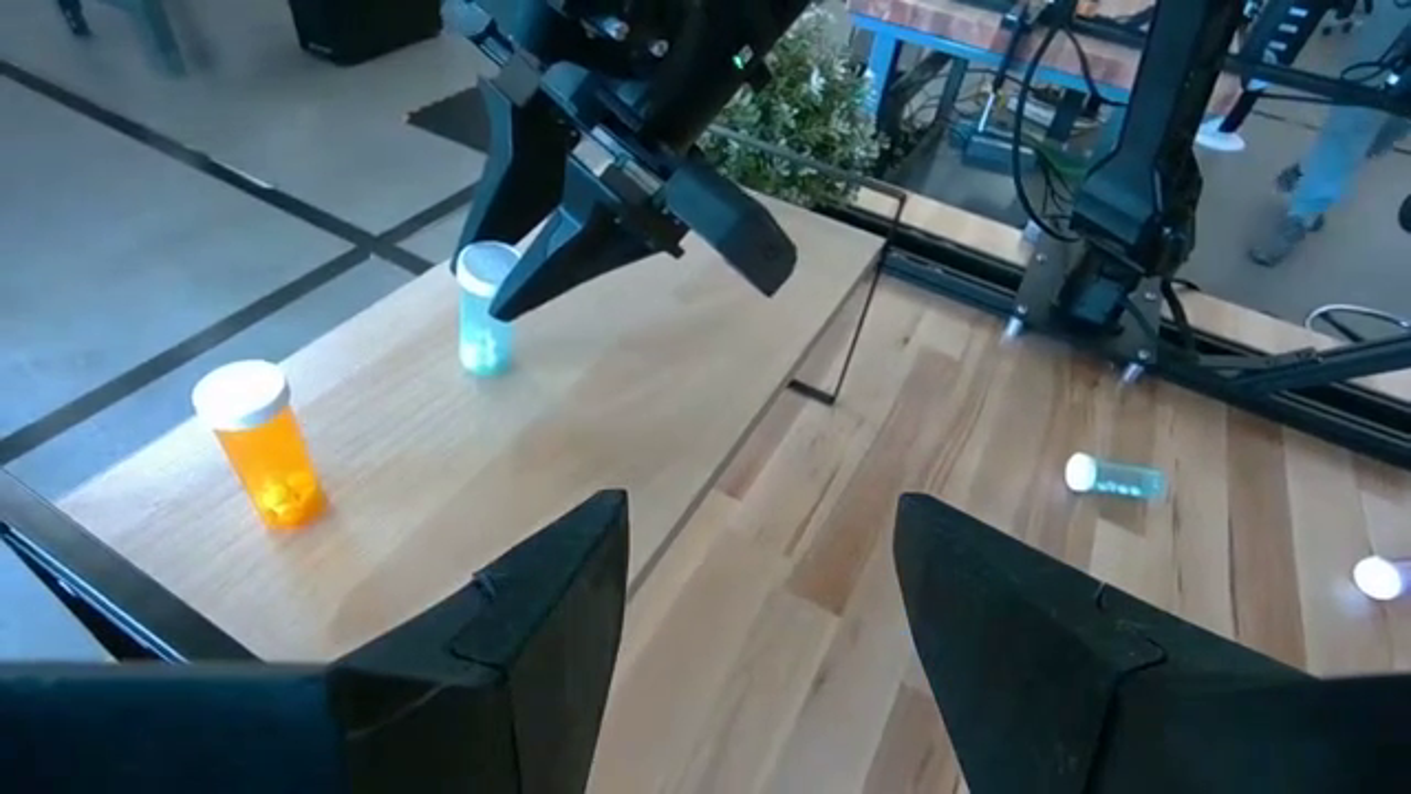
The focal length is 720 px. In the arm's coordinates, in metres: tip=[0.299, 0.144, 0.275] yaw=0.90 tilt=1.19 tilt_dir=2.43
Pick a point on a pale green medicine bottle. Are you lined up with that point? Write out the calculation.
Pale green medicine bottle: pixel (479, 314)
Spot straight below the gripper: below the image
Error right in the image ≈ -0.102 m
Error up in the image ≈ 0.191 m
Image right, in the arm's axes = (cos(yaw), sin(yaw)) = (cos(0.90), sin(0.90)) = (0.622, 0.783)
Image up, in the arm's axes = (-sin(yaw), cos(yaw)) = (-0.783, 0.622)
Move = error right * image right + error up * image up = -0.102 * (0.622, 0.783) + 0.191 * (-0.783, 0.622) = (-0.213, 0.039) m
New position = tip + move = (0.299, 0.144) + (-0.213, 0.039) = (0.086, 0.183) m
Length of the move = sqrt((-0.213)^2 + 0.039^2) = 0.217 m
Lined up (within 0.02 m)? 0.217 >= 0.02, so no
